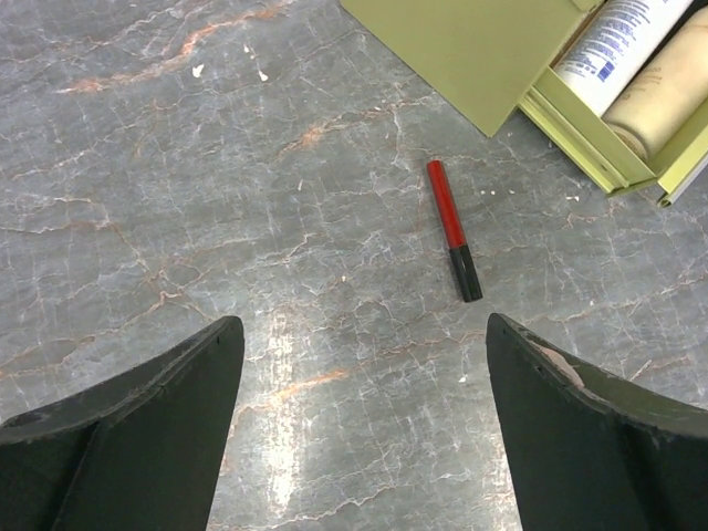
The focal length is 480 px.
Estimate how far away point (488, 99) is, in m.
0.305
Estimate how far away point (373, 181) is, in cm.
33.9
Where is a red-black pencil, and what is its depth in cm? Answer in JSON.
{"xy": [464, 270], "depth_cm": 32.3}
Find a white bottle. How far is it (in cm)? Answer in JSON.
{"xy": [624, 35], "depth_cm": 28.9}
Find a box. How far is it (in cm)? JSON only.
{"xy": [480, 47], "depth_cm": 26.7}
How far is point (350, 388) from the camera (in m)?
0.324
